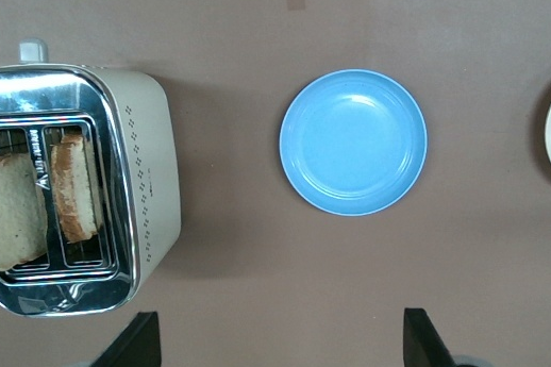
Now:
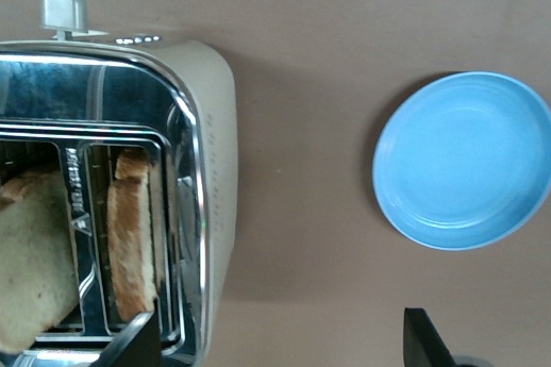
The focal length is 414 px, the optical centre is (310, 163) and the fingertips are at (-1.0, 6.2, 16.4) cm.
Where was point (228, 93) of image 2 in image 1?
[158, 102]
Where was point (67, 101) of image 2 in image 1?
[29, 99]
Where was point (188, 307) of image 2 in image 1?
[121, 242]
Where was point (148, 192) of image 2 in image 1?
[84, 154]
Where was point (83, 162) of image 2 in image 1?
[42, 139]
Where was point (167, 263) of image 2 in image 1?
[103, 208]
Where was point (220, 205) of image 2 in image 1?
[147, 175]
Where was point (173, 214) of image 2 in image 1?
[105, 173]
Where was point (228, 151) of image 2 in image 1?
[160, 143]
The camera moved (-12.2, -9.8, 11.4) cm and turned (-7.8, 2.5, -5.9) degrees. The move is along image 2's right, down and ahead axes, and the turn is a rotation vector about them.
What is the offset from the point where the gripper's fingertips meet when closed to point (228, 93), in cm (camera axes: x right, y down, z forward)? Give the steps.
In image 1: (158, 102)
Lens distortion: small
Without the rotation = (158, 102) rotated by (7.8, -2.5, 5.9) degrees = (142, 24)
Parallax in x = 142 - 228 = -86 px
Pixels from centre = 142 - 310 = -168 px
Depth = (focal length * move right - pixels from centre * move ahead) / parallax = (414 * (-12.2) - (-168) * 11.4) / (-86) = (-5050.8 - (-1915.2)) / (-86) = -3135.6 / (-86) = 36.5 cm
Right of the camera = (x - centre x) * depth / focal length = (228 - 310) * 36.5 / 414 = -7.2 cm
Down from the camera = (y - centre y) * depth / focal length = (93 - 163) * 36.5 / 414 = -6.2 cm
From the fingertips = (right, down, depth) - fingertips = (-7.2, -6.2, 36.5) - (-1.0, 6.2, 16.4) = (-6.2, -12.4, 20.1) cm
Between the fingers? no
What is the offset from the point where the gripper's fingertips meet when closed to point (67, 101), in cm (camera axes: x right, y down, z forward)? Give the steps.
In image 1: (29, 99)
Lens distortion: small
Without the rotation = (29, 99) rotated by (7.8, -2.5, 5.9) degrees = (2, 5)
Parallax in y = 5 - 101 = -96 px
Pixels from centre = 5 - 163 = -158 px
Depth = (focal length * move down - pixels from centre * move ahead) / parallax = (414 * (-9.8) - (-158) * 11.4) / (-96) = (-4057.2 - (-1801.2)) / (-96) = -2256 / (-96) = 23.5 cm
Right of the camera: about -14.0 cm
Down from the camera: about -3.5 cm
From the fingertips = (right, down, depth) - fingertips = (-14.0, -3.5, 23.5) - (-1.0, 6.2, 16.4) = (-13.0, -9.7, 7.1) cm
Between the fingers? no
